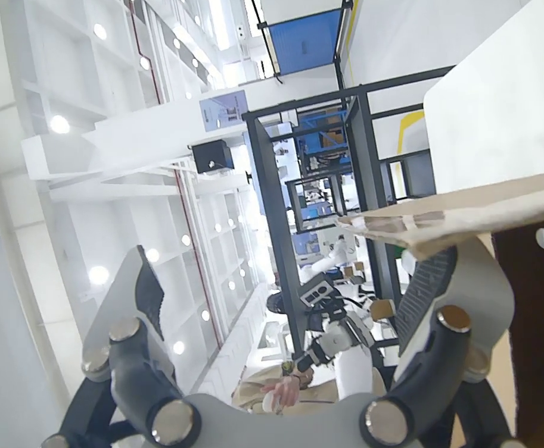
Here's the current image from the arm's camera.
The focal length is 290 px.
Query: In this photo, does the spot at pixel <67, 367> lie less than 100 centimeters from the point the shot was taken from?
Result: No.
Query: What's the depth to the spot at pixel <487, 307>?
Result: 7.1 centimeters.
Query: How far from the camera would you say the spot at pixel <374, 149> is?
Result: 81.3 centimeters.
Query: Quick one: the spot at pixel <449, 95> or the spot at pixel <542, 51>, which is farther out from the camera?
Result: The spot at pixel <449, 95>.
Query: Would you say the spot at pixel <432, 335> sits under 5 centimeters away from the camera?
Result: No.
